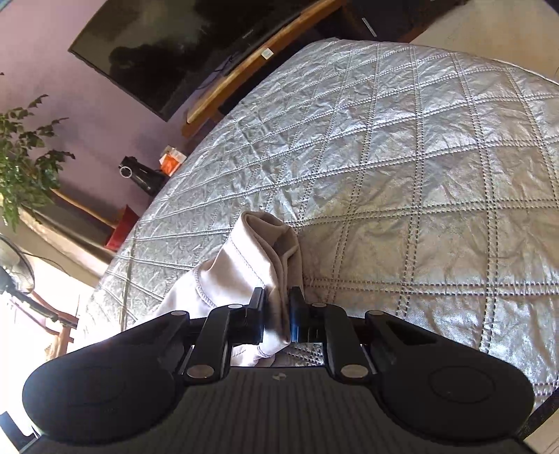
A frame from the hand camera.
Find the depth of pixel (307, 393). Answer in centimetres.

5.5cm.

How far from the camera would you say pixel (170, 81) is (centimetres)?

90.1cm.

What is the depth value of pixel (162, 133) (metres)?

1.276m.

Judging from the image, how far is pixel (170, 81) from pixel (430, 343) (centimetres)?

120.9cm.

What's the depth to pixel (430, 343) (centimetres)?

6.9cm.

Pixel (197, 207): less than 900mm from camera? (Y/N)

Y.

